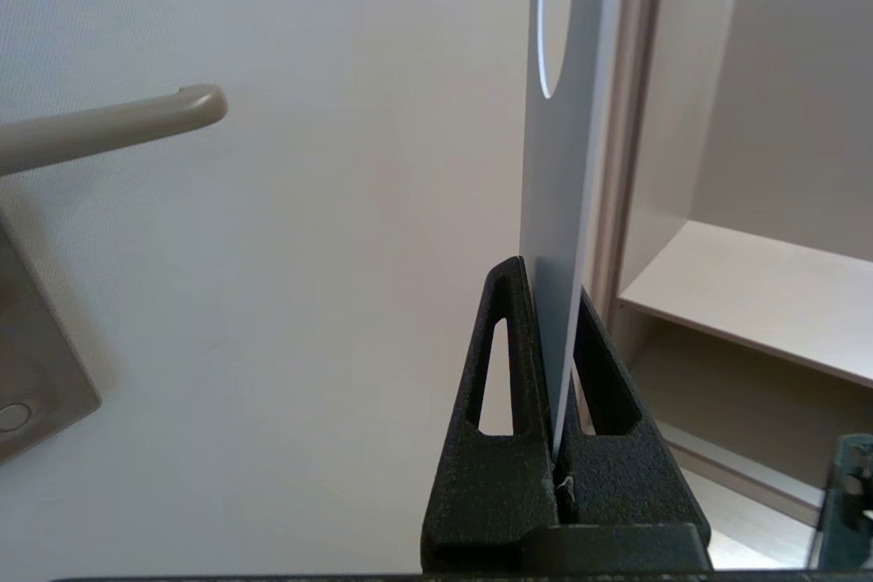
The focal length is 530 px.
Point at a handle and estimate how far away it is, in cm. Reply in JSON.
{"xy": [31, 144], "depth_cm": 21.6}
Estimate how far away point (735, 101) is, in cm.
108.7
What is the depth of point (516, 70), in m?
0.591
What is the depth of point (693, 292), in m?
1.079
